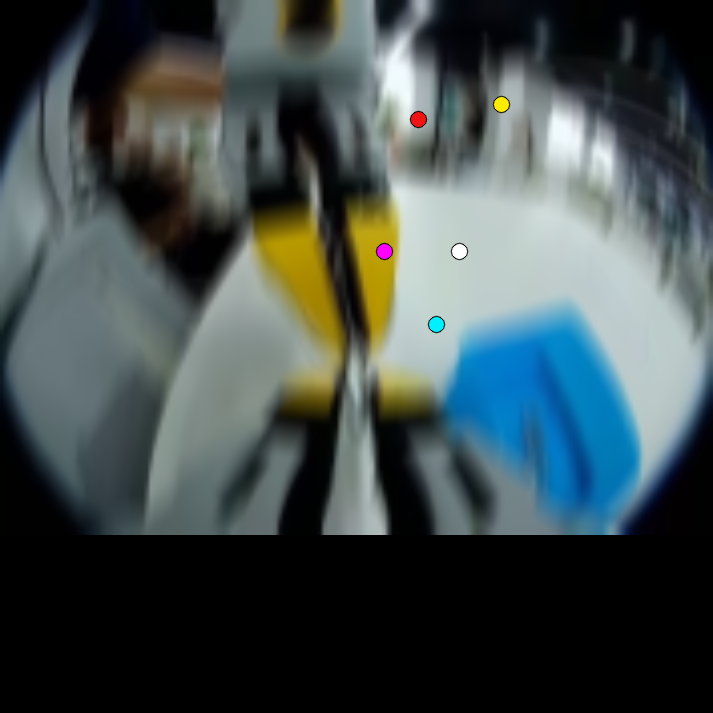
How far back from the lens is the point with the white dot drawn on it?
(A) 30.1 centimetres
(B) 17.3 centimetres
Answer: (A) 30.1 centimetres
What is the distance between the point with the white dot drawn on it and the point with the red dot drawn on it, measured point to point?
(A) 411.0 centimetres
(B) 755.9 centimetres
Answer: (A) 411.0 centimetres
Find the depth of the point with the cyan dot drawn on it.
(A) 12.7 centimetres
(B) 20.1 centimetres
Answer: (B) 20.1 centimetres
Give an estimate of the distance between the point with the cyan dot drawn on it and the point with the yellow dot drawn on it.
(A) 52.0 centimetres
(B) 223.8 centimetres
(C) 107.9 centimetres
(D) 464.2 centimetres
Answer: (D) 464.2 centimetres
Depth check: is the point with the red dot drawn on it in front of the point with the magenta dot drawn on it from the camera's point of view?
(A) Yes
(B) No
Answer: (B) No
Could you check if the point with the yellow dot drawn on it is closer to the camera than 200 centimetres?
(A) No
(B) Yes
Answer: (A) No
